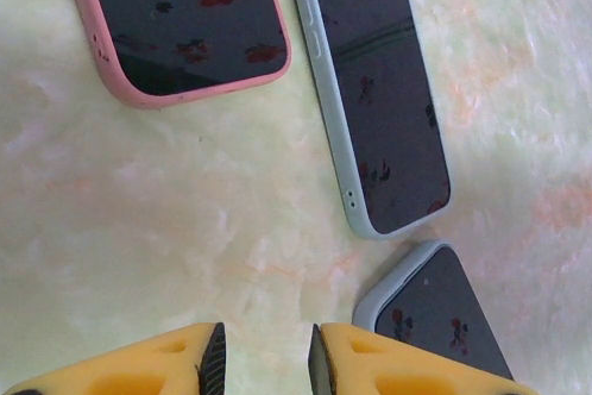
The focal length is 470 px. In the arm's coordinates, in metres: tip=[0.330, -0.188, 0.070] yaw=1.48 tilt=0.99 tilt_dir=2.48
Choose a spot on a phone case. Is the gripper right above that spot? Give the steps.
Phone case: pixel (127, 93)
Where the gripper would land: (147, 308)
Gap right in the image ≈ -0.017 m
Gap up in the image ≈ 0.061 m
Image right, in the arm's axes = (cos(yaw), sin(yaw)) = (cos(1.48), sin(1.48)) = (0.091, 0.996)
Image up, in the arm's axes = (-sin(yaw), cos(yaw)) = (-0.996, 0.091)
Move = gap right × image right + gap up × image up = -0.017 × (0.091, 0.996) + 0.061 × (-0.996, 0.091) = (-0.062, -0.011) m
New position = tip + move = (0.330, -0.188) + (-0.062, -0.011) = (0.268, -0.199) m
Length of the move = √((-0.062)² + (-0.011)²) = 0.063 m
Lined up (within 0.02 m)? 0.063 ≥ 0.02, so no
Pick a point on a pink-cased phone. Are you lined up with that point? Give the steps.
Pink-cased phone: pixel (109, 62)
Where the gripper would land: (147, 308)
Gap right in the image ≈ -0.023 m
Gap up in the image ≈ 0.068 m
Image right, in the arm's axes = (cos(yaw), sin(yaw)) = (cos(1.48), sin(1.48)) = (0.091, 0.996)
Image up, in the arm's axes = (-sin(yaw), cos(yaw)) = (-0.996, 0.091)
Move = gap right × image right + gap up × image up = -0.023 × (0.091, 0.996) + 0.068 × (-0.996, 0.091) = (-0.070, -0.017) m
New position = tip + move = (0.330, -0.188) + (-0.070, -0.017) = (0.260, -0.205) m
Length of the move = √((-0.070)² + (-0.017)²) = 0.072 m
Lined up (within 0.02 m)? 0.072 ≥ 0.02, so no
